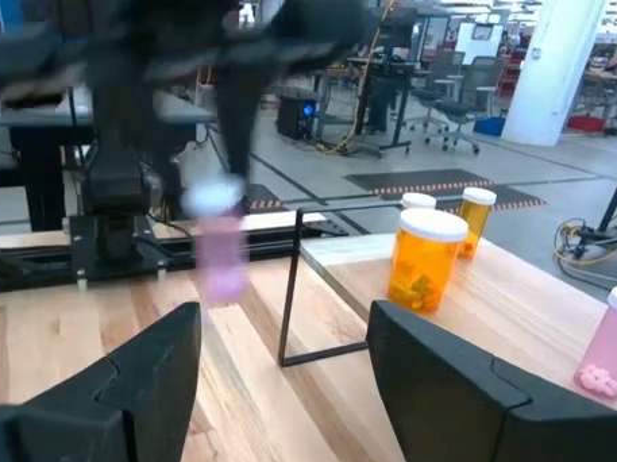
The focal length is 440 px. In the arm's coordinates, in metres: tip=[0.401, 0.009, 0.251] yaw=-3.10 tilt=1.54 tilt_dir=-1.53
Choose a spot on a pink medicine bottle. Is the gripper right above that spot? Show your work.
Pink medicine bottle: pixel (220, 257)
Where the gripper would land: below the image
Error right in the image ≈ -0.023 m
Error up in the image ≈ 0.107 m
Image right, in the arm's axes = (cos(yaw), sin(yaw)) = (cos(-3.10), sin(-3.10)) = (-0.999, -0.042)
Image up, in the arm's axes = (-sin(yaw), cos(yaw)) = (0.042, -0.999)
Move = error right × image right + error up × image up = -0.023 × (-0.999, -0.042) + 0.107 × (0.042, -0.999) = (0.027, -0.106) m
New position = tip + move = (0.401, 0.009) + (0.027, -0.106) = (0.428, -0.097) m
Distance to move = √(0.027² + (-0.106)²) = 0.109 m
Lined up (within 0.02 m)? 0.109 ≥ 0.02, so no
